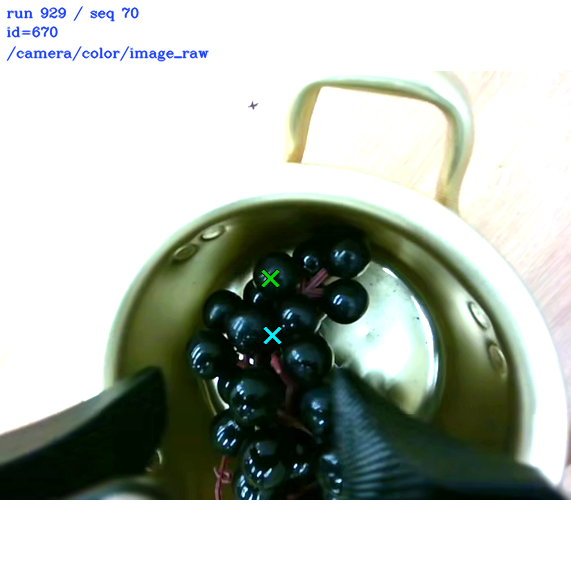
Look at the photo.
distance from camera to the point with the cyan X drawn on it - 0.144 m
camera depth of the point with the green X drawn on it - 0.145 m
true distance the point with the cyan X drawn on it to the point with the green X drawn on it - 0.023 m
